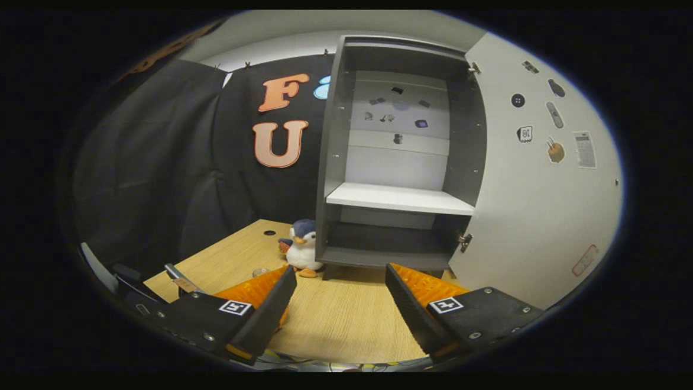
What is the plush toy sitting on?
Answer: The plush toy is sitting on the wooden table.
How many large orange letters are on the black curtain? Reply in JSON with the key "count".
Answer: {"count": 2}
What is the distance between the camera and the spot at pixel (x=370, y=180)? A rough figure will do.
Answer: 74 cm
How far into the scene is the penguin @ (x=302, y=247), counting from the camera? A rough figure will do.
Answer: 54 cm
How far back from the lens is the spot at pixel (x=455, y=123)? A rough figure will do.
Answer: 56 cm
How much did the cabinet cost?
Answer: I can't tell what the cabinet cost from this photo.
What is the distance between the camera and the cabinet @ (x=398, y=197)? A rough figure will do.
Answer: 52 cm
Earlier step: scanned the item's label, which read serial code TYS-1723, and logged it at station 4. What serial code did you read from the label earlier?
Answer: TYS-1723
